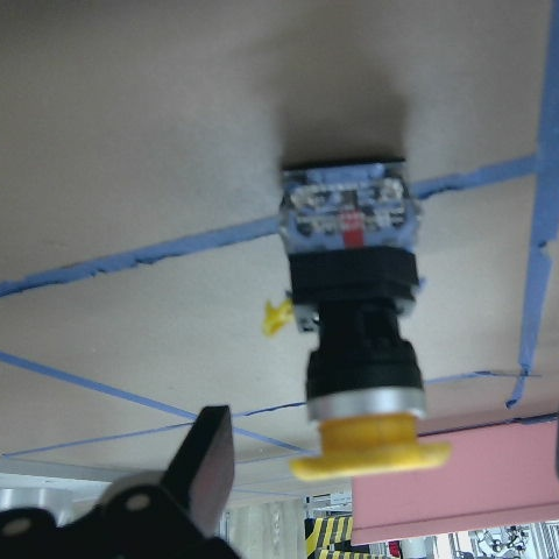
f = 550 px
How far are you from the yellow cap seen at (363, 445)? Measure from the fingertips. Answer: ~33 millimetres
